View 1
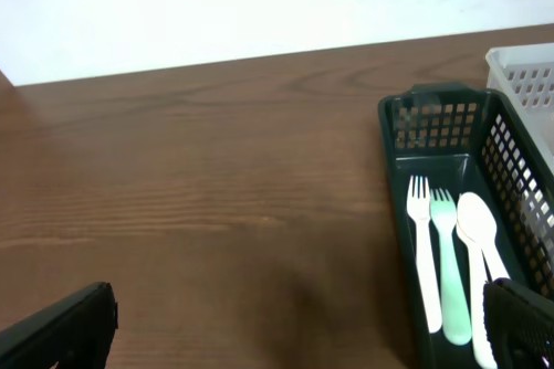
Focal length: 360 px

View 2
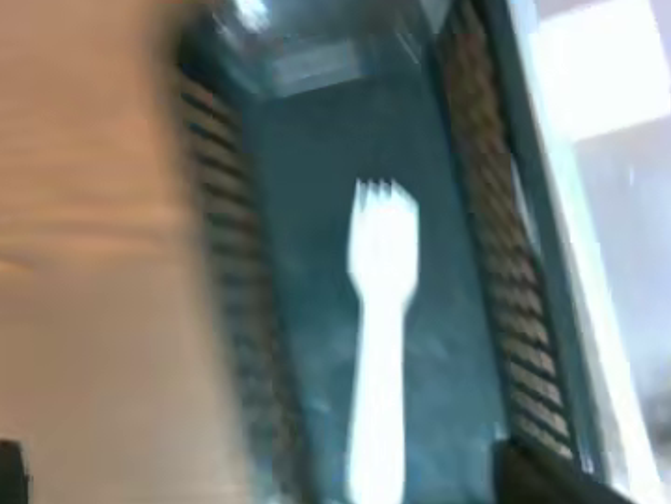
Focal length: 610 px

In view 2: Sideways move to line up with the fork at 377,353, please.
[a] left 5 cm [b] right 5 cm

b

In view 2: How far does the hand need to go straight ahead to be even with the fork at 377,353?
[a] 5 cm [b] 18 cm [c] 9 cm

b

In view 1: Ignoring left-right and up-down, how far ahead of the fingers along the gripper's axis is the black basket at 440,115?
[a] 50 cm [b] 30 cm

b

